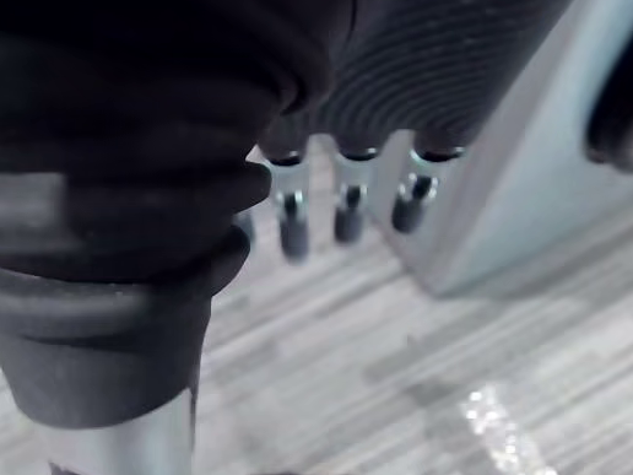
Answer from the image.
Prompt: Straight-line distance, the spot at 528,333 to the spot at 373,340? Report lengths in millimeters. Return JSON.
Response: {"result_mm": 226}

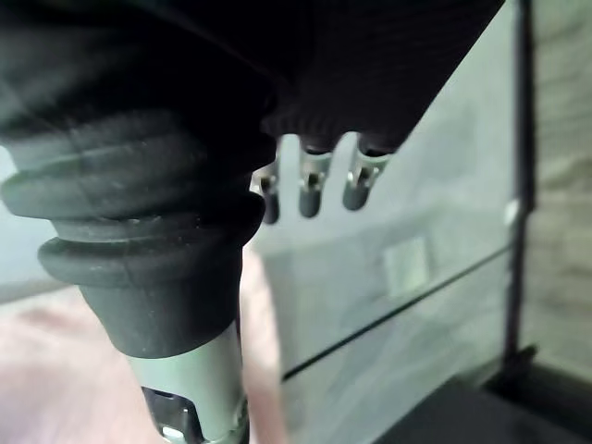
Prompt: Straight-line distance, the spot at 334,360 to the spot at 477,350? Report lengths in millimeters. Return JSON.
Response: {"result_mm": 470}

